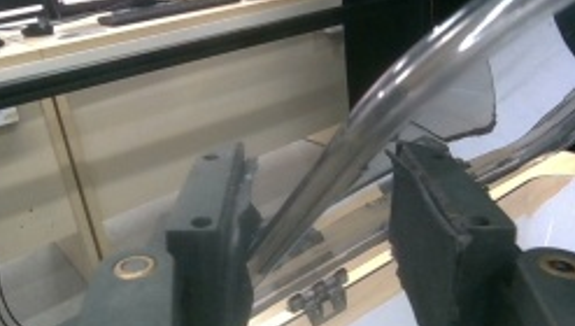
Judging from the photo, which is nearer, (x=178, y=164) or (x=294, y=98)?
(x=178, y=164)

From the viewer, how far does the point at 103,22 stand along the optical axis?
55.68 inches

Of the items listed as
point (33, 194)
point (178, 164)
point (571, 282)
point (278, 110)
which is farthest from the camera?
point (278, 110)

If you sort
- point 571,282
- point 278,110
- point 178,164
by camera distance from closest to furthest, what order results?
point 571,282 < point 178,164 < point 278,110

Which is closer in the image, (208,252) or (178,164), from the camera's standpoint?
(208,252)

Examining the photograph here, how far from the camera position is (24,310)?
140.9 centimetres

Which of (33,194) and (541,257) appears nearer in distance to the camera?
(541,257)

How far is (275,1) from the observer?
1542mm

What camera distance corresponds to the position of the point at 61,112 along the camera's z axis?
48.71 inches

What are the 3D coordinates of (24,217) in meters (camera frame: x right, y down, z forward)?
(-0.654, 0.136, 1.233)

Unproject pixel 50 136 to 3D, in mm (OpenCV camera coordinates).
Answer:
(-585, -66, 1221)

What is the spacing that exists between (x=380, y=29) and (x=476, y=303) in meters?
1.314

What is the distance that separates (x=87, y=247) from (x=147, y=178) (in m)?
0.252

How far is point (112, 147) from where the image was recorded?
1.351 meters

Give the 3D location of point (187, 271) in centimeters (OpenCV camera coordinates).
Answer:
(-1.5, 1.7, 7.7)

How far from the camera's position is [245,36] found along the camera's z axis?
3.526 feet

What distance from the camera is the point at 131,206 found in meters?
1.440

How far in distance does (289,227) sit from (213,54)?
38.72 inches

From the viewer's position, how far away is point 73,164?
1284 mm

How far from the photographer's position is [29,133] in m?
1.185

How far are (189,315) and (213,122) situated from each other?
1466mm

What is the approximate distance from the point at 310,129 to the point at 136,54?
3.007 feet

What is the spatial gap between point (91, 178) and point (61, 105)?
8.39 inches
